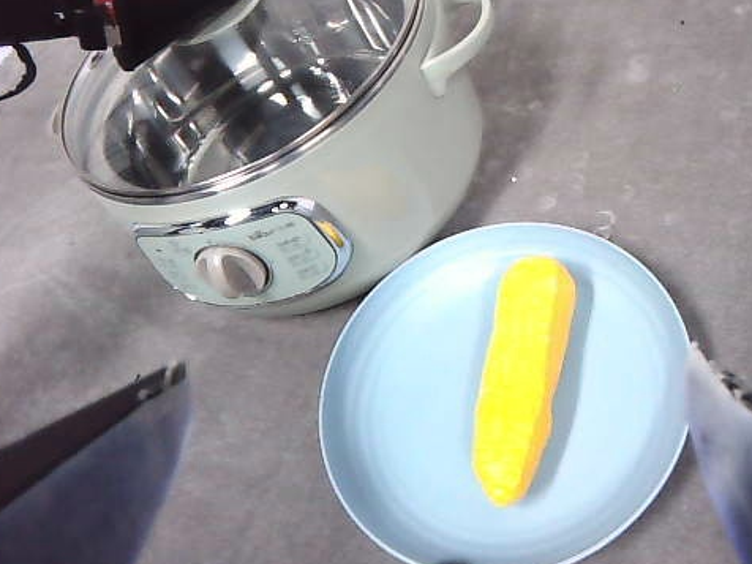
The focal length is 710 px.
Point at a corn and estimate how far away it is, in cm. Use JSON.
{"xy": [526, 373], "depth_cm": 35.4}
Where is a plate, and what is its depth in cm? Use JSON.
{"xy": [402, 454], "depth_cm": 38.4}
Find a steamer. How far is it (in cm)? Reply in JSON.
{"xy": [386, 169], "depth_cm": 39.6}
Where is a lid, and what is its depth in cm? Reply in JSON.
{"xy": [291, 43], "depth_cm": 53.6}
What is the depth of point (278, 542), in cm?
38.1
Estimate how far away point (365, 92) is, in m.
0.372
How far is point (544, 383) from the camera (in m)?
0.351
